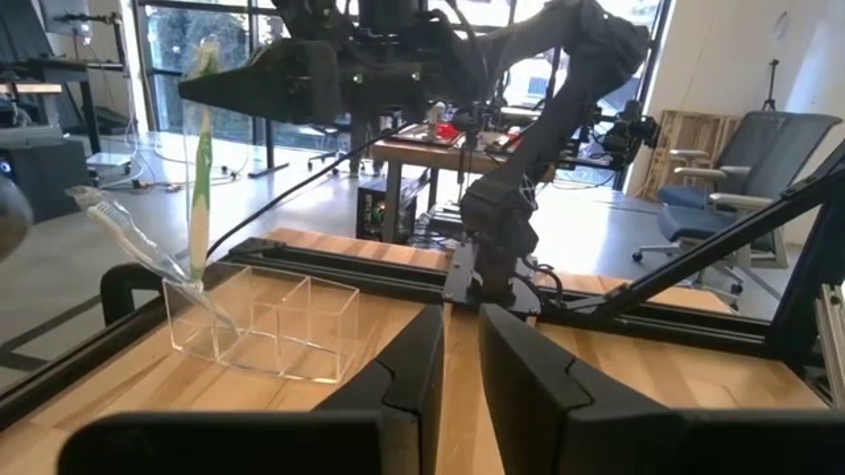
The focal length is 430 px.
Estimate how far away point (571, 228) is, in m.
3.58
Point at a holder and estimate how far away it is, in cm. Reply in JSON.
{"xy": [266, 301], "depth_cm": 53.6}
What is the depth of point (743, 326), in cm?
55.6
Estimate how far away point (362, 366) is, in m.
0.44
